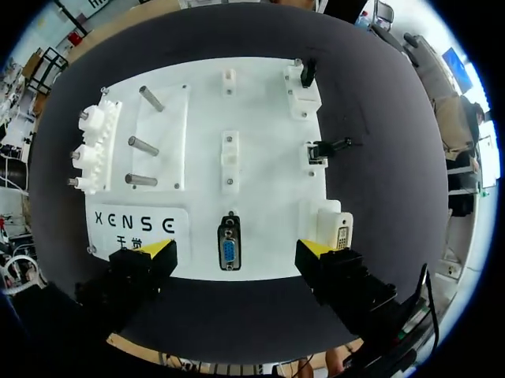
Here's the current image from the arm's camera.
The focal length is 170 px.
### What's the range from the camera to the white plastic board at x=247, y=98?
Roughly 0.160 m.

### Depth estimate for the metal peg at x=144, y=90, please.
Estimated at 0.111 m.

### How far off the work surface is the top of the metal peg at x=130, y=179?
Its top is 0.055 m up.

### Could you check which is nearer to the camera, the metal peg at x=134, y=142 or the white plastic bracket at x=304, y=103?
The metal peg is closer.

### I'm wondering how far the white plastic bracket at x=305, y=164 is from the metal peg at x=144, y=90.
0.161 m

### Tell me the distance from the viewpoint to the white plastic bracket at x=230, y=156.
Close to 0.153 m.

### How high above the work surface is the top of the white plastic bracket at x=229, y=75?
It reaches 0.021 m.

